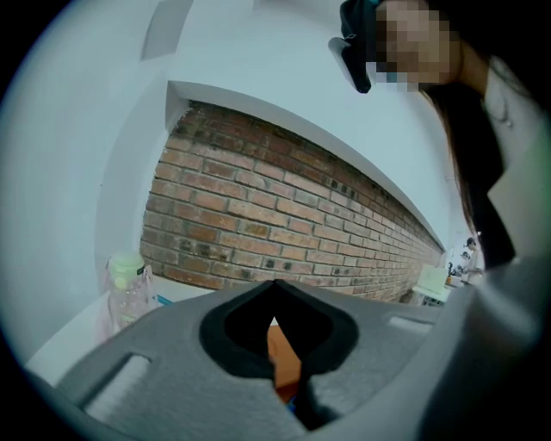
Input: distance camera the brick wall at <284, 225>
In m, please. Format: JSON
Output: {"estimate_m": 0.519}
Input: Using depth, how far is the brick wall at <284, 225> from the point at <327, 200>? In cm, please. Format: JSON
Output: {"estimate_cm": 24.4}
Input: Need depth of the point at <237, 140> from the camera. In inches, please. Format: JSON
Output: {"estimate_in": 17.5}
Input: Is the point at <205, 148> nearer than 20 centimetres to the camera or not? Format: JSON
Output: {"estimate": false}
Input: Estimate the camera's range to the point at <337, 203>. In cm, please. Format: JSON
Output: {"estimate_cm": 59.9}
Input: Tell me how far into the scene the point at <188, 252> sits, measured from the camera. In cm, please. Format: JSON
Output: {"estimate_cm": 41.2}
